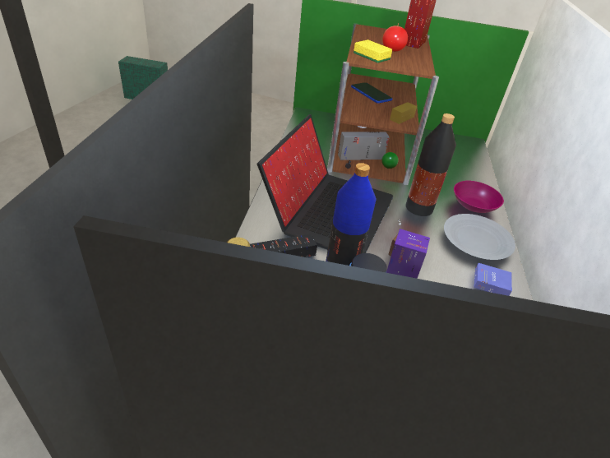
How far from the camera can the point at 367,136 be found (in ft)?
5.042

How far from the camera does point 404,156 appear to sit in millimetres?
1637

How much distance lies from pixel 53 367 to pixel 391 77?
4.865ft

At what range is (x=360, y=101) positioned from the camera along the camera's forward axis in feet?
5.040

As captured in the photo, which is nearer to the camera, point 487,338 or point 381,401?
point 487,338

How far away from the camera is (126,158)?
0.951 meters

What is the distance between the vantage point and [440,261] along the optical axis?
1217mm

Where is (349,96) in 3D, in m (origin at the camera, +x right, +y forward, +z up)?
(0.157, 1.560, 0.461)

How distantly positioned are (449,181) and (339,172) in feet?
1.261

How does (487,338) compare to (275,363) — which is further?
(275,363)

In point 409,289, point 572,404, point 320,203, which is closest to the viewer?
point 409,289

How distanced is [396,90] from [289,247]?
32.86 inches

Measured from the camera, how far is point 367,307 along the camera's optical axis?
1.594 ft

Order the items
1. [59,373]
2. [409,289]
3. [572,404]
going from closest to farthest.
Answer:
[409,289], [572,404], [59,373]

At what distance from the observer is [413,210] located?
137.4 centimetres

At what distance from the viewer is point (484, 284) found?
3.725 ft

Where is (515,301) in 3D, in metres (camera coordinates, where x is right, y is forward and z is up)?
(0.219, 0.462, -0.075)

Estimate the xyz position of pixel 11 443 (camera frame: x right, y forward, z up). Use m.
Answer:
(-0.963, 1.482, -0.704)

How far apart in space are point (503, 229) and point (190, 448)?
103.7 centimetres

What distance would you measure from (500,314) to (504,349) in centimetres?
5.7

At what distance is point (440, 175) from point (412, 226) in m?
0.168

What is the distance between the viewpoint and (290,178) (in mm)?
1268

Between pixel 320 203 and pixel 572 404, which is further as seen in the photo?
pixel 320 203
